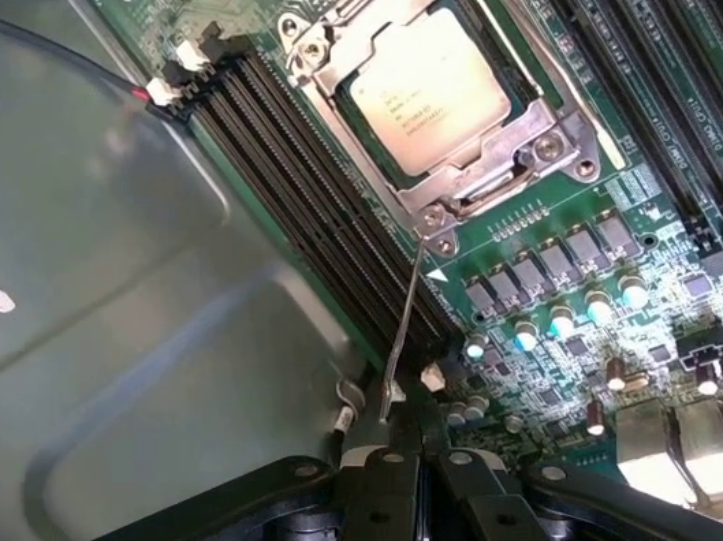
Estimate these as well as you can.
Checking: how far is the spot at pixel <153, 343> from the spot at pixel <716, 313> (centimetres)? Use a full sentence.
The direct distance between the spot at pixel <153, 343> and the spot at pixel <716, 313> works out to 18.6 cm.
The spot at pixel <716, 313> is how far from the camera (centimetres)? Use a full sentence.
Looking through the camera, the spot at pixel <716, 313> is about 17.7 cm away.
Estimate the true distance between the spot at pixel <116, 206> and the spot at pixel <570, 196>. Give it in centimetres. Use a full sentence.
Measured point to point, the spot at pixel <116, 206> and the spot at pixel <570, 196> are 15.3 cm apart.
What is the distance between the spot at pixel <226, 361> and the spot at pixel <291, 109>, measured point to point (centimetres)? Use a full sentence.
The distance from the spot at pixel <226, 361> to the spot at pixel <291, 109> is 9.4 cm.
